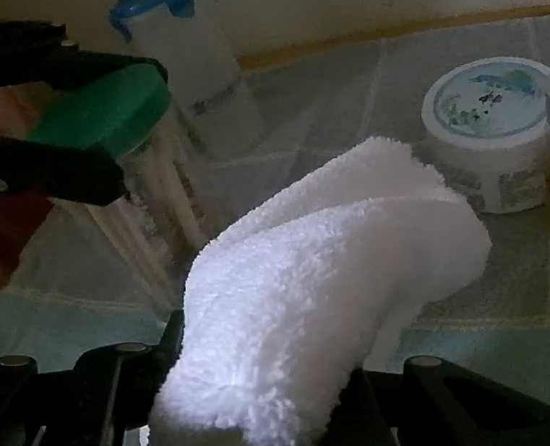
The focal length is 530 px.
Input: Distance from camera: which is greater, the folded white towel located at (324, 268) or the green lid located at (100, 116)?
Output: The green lid
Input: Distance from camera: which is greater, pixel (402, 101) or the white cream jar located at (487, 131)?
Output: Pixel (402, 101)
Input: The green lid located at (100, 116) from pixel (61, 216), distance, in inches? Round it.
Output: Around 14 in
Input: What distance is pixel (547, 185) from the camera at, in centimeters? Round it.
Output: Around 28 cm
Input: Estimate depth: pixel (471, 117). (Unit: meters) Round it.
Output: Around 0.31 m
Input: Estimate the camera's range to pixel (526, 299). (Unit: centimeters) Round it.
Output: Around 28 cm
